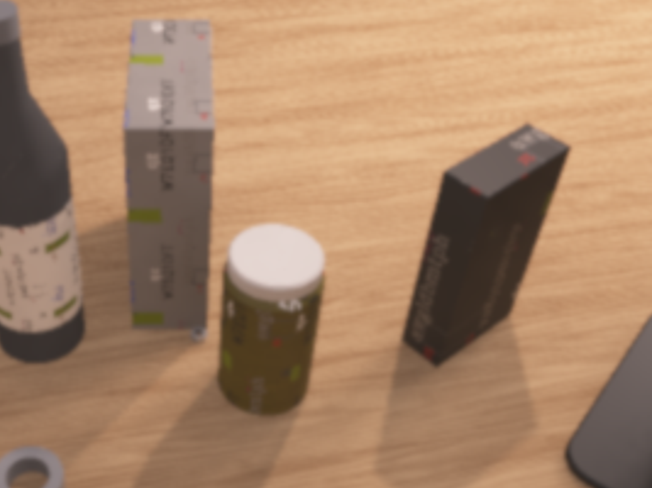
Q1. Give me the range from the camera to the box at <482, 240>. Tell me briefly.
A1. About 685mm.

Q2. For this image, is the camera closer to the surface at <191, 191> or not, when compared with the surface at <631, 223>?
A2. yes

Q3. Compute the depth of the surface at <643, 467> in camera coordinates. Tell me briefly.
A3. Roughly 710mm.

